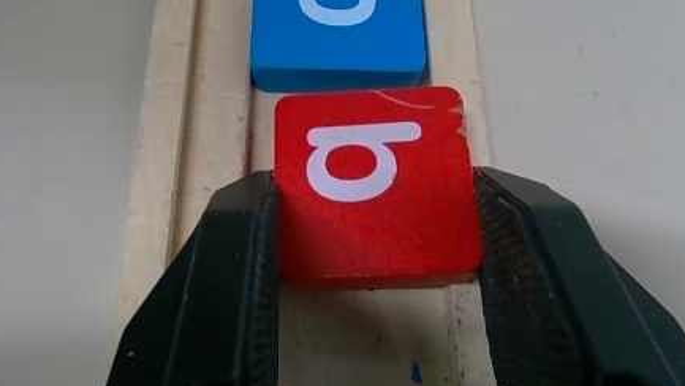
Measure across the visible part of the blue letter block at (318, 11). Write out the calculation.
True span: about 3.1 cm
Opposite edges: (253, 11), (421, 11)
Span in the image = 421 - 253 = 168 px
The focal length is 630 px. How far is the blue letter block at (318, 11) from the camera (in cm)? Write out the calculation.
Distance from the camera = focal length * true span / span in the image = 630 * 3.1 / 168 = 11.6 cm
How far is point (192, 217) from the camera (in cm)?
10.2
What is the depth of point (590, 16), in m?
0.128
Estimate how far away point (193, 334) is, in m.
0.062
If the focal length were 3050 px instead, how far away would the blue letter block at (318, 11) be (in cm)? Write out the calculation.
Distance from the camera = focal length * true span / span in the image = 3050 * 3.1 / 168 = 56.3 cm
